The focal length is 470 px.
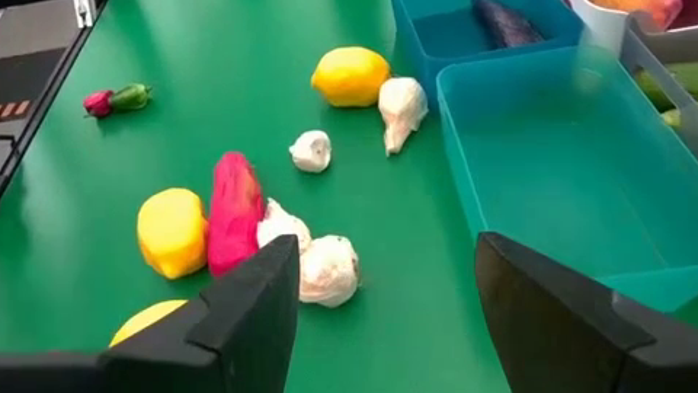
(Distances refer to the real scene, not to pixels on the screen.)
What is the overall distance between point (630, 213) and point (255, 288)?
32.0 centimetres

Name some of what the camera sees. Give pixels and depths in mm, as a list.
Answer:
- teal basket (588, 192): 338 mm

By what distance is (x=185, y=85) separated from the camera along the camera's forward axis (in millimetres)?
498

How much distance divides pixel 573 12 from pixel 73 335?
442 mm

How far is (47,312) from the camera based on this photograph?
1.102ft

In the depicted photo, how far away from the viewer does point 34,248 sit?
0.377 metres

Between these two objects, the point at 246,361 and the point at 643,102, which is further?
the point at 643,102

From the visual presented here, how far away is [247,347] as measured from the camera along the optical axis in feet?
0.228

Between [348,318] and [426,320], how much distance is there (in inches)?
1.94

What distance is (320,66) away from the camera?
412 millimetres

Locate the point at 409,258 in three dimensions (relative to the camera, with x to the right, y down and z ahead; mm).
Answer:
(41, 42, 326)

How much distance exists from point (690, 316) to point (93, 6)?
74.1 cm

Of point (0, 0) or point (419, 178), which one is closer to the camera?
point (419, 178)

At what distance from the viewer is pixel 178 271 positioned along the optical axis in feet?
1.045

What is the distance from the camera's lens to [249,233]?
0.318m

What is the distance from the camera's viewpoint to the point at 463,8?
51.4cm

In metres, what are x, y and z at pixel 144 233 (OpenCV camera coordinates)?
(-0.139, 0.025, 0.317)

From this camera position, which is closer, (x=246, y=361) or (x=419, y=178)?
(x=246, y=361)
